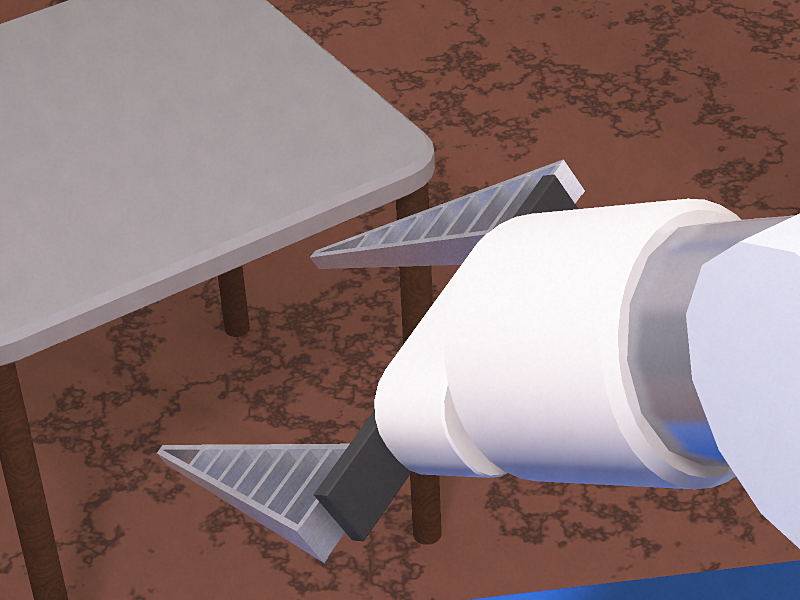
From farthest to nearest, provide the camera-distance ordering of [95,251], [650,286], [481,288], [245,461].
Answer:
[95,251] > [245,461] > [481,288] > [650,286]

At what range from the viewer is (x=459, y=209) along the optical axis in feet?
2.037

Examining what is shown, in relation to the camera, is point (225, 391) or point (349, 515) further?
point (225, 391)

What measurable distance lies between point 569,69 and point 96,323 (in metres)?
1.174

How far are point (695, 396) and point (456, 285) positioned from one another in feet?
0.269

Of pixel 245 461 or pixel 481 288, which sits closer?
pixel 481 288

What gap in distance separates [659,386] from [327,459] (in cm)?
11.8

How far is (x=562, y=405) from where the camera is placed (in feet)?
1.576

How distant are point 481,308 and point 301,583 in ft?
4.544

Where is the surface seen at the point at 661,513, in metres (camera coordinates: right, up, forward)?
(0.258, -0.211, 1.905)

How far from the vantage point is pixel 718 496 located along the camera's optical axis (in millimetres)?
1920

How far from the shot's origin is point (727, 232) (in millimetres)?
466

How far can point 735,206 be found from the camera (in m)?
2.279

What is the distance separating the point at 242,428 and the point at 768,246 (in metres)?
1.640

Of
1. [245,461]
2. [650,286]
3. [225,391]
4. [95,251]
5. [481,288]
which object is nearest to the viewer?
[650,286]

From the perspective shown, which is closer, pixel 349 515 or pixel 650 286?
pixel 650 286

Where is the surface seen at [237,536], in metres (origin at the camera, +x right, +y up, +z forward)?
(-0.160, -0.233, 1.904)

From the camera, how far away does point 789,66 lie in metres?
2.501

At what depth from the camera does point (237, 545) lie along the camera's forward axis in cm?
189.5

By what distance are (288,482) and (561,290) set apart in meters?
0.112

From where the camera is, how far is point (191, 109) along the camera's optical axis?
5.454 ft

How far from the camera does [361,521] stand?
52.9 cm

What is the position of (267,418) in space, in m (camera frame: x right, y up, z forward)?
(-0.139, -0.125, 2.032)
